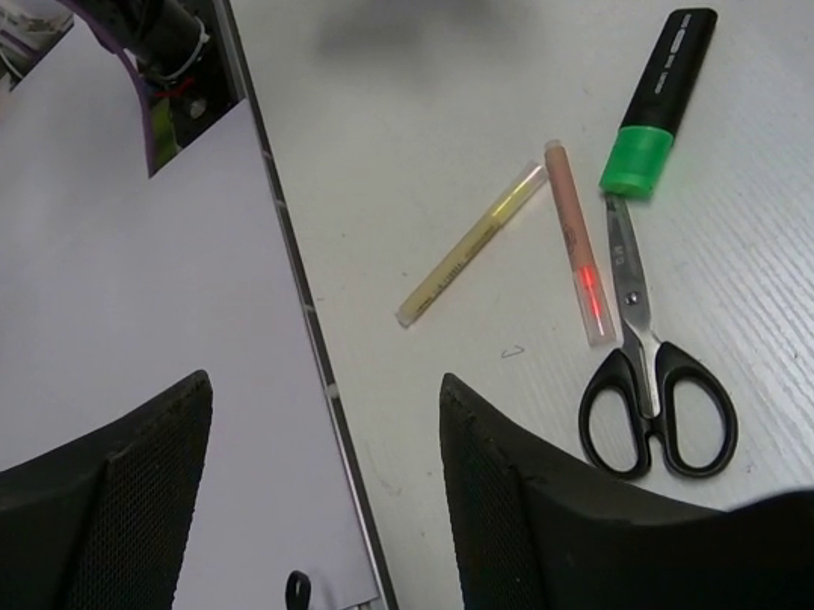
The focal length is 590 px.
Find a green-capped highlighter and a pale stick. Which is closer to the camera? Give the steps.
Green-capped highlighter: at (657, 95), depth ≈ 29.8 cm
Pale stick: at (473, 243), depth ≈ 34.1 cm
Compare the depths: 29.8 < 34.1
Closer: green-capped highlighter
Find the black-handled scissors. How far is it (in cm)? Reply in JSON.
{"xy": [650, 366], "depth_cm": 27.4}
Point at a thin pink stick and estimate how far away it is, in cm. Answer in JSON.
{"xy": [579, 246], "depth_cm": 30.6}
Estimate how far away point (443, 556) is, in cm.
30.5
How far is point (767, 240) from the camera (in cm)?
26.6
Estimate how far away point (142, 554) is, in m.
0.10
